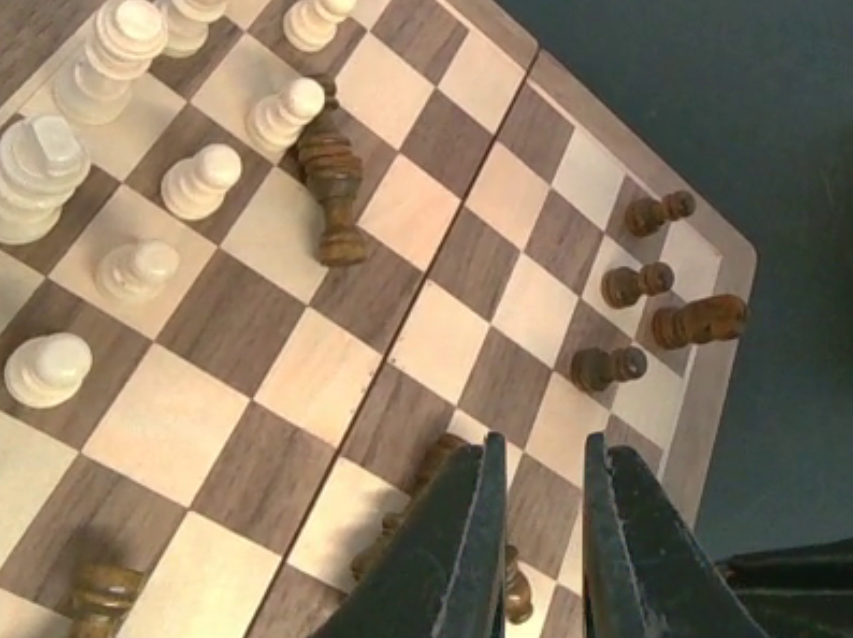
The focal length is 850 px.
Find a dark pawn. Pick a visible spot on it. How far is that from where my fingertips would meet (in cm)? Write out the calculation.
Where the fingertips would meet: pixel (548, 490), depth ≈ 9.6 cm
Dark pawn: pixel (622, 284), depth ≈ 31.4 cm
Forward = object depth - fingertip depth = 31.4 - 9.6 = 21.8 cm
Right of the fingertips ≈ 2.9 cm
Down from the fingertips ≈ -0.1 cm
Total distance = √(forward² + right² + down²) = √(21.8² + 2.9² + (-0.1)²) = 22.0 cm
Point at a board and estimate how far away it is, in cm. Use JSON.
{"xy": [261, 409], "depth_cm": 22.6}
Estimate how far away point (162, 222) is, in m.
0.224
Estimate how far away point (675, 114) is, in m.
0.419
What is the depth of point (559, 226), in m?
0.314
